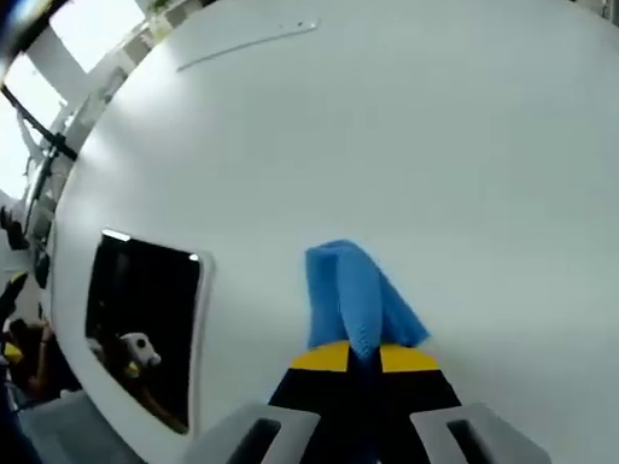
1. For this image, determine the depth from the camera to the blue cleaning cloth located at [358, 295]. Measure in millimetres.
Around 112 mm.
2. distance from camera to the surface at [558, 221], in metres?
The camera is 0.114 m from the surface at [558, 221].
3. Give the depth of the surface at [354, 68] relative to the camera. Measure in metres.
Approximately 0.220 m.
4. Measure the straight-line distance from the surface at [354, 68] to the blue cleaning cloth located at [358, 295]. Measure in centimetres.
I get 22.6 cm.
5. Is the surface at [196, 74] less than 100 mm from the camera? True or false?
false
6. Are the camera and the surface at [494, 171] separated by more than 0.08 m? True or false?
true
